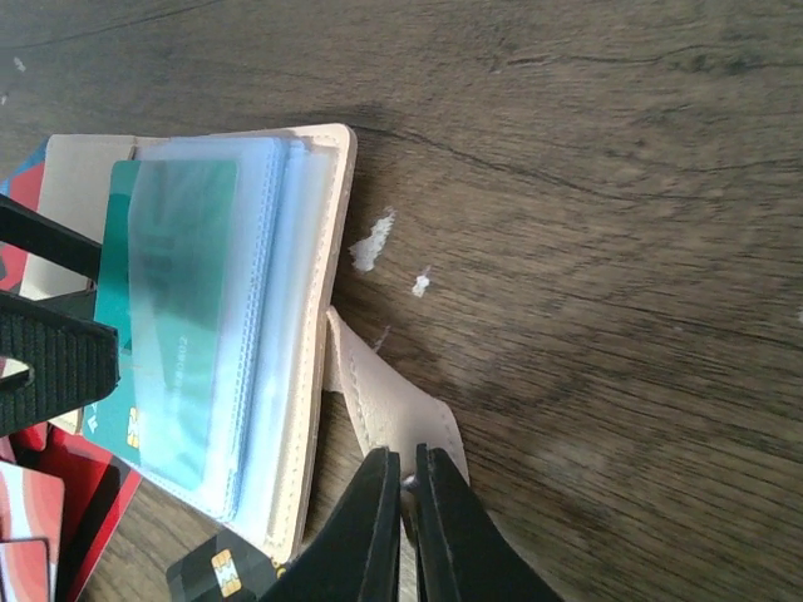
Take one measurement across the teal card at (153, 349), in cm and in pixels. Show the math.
True span ≈ 8.6 cm
Edges: (141, 466), (175, 160)
Apparent span = √((175 − 141)² + (466 − 160)²) = 308 px
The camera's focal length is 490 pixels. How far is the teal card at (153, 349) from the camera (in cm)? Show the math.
Distance = focal length × true span ÷ apparent span = 490 × 8.6 ÷ 308 = 13.7 cm
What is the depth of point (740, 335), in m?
0.078
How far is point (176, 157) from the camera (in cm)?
13.2
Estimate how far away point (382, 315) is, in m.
0.114
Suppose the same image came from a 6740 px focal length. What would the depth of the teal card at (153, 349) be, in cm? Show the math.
Distance = focal length × true span ÷ apparent span = 6740 × 8.6 ÷ 308 = 188.2 cm
